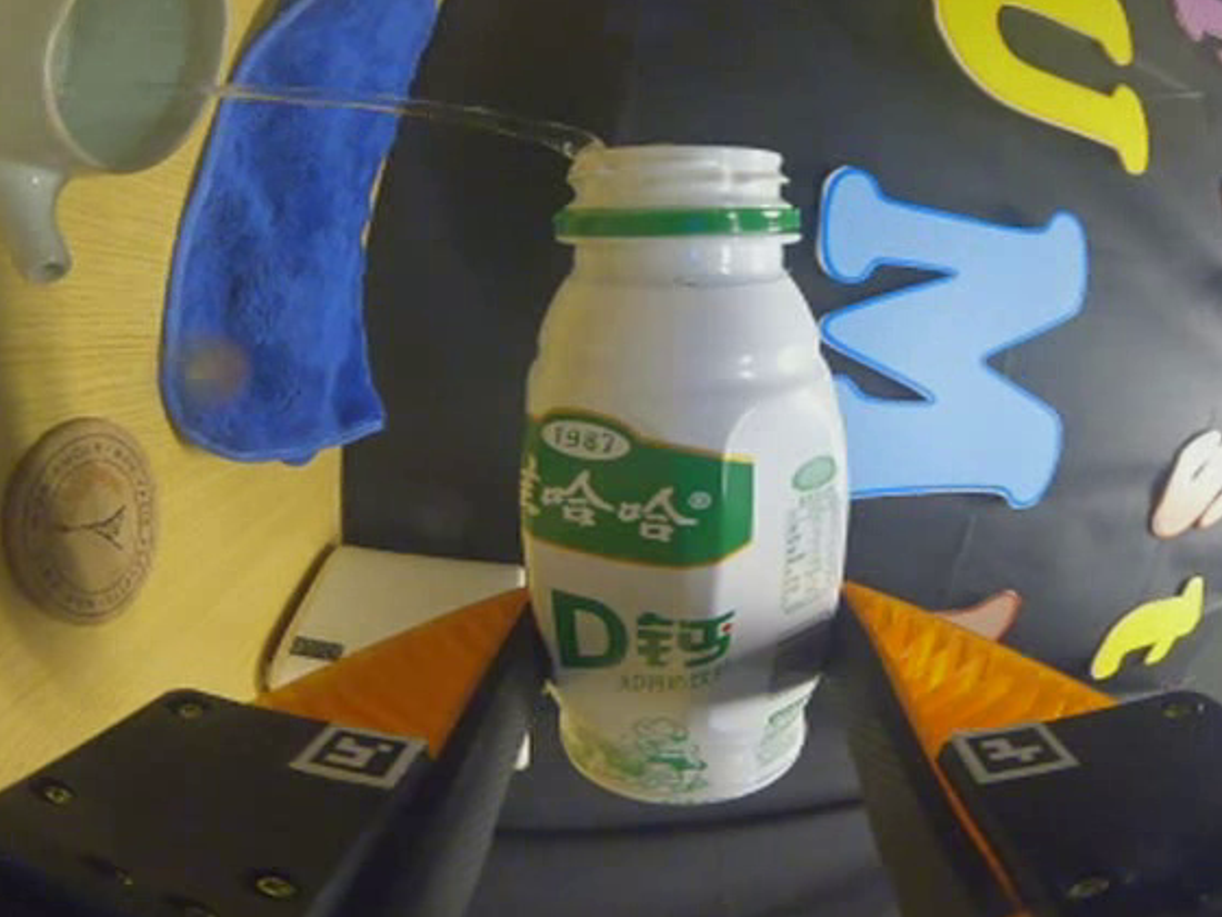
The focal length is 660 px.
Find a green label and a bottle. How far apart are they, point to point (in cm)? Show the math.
Green label: pixel (643, 504), depth ≈ 10.0 cm
Bottle: pixel (682, 417), depth ≈ 9.7 cm
Gap across the image ≈ 1.6 cm
Depth gap = 10.0 − 9.7 = 0.3 cm
Distance = √(gap across the image² + depth gap²) = √(1.6² + 0.3²) = 1.6 cm
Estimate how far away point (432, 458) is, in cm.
51.3
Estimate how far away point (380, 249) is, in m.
0.471
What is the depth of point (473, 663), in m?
0.109
